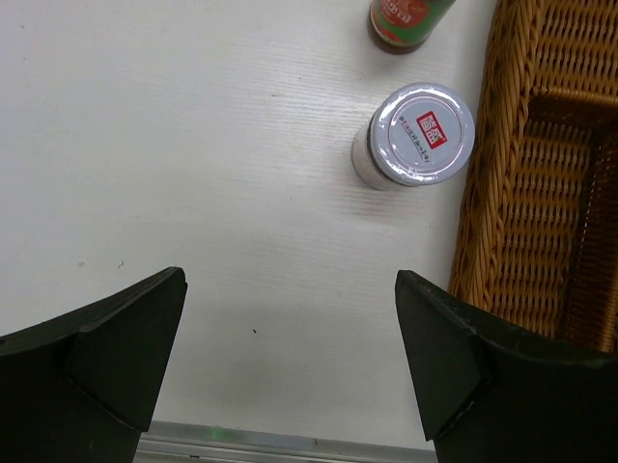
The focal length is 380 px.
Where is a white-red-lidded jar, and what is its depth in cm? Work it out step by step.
Location: (417, 140)
Edge pixels: (406, 86), (418, 185)
Apparent span = √((418 − 406)² + (185 − 86)²) = 100 px
Actual span ≈ 5.9 cm
Depth = focal length × actual span / apparent span = 380 × 5.9 / 100 = 22.4 cm
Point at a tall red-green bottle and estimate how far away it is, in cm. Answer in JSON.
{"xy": [402, 24], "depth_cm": 26.5}
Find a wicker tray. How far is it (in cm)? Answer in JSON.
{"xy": [535, 262], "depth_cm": 32.1}
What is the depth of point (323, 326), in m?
0.331
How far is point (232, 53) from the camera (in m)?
0.312
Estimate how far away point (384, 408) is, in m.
0.337
